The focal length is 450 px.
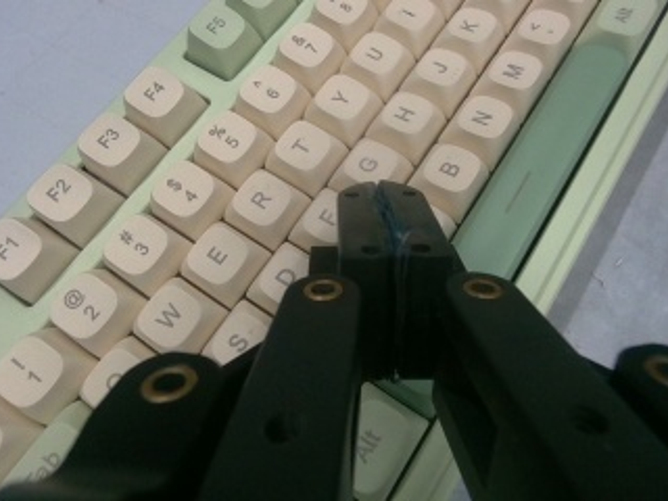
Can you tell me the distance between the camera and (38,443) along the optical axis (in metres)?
0.10

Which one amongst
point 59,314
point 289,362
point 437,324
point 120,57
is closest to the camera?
point 289,362

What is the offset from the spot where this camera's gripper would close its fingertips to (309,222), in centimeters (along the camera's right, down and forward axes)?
(-1.5, -0.3, 1.0)

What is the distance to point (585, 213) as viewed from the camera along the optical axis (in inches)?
4.65

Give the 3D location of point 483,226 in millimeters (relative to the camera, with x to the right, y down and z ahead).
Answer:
(38, -6, 113)

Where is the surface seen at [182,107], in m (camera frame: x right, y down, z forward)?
(-0.044, -0.042, 0.134)

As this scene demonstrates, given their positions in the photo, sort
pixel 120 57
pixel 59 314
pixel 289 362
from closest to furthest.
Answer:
pixel 289 362
pixel 59 314
pixel 120 57

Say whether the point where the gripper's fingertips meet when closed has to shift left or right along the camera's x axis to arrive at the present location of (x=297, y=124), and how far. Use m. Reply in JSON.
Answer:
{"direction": "left", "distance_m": 0.020}

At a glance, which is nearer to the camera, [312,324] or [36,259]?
[312,324]

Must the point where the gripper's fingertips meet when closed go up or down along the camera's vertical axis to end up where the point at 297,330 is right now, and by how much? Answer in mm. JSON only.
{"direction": "down", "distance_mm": 16}

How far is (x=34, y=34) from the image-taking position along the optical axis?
8.22 inches

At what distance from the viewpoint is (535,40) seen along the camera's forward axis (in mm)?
130

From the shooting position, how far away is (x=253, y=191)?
0.12m

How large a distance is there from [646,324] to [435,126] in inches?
3.23

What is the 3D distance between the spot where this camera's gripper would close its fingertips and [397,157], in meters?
0.03

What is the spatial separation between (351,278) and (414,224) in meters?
0.02

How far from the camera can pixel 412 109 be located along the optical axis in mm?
127

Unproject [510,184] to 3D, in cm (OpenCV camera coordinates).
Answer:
(4.6, -1.7, 11.6)

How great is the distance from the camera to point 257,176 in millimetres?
124

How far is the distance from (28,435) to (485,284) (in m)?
0.11

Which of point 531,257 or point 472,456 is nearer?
point 472,456

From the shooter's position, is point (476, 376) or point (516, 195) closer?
point (476, 376)

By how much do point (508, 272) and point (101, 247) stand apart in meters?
0.11

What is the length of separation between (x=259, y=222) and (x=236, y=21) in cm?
6.7

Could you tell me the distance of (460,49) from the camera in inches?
5.29

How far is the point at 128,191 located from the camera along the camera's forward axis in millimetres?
130

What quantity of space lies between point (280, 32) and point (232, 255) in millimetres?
77
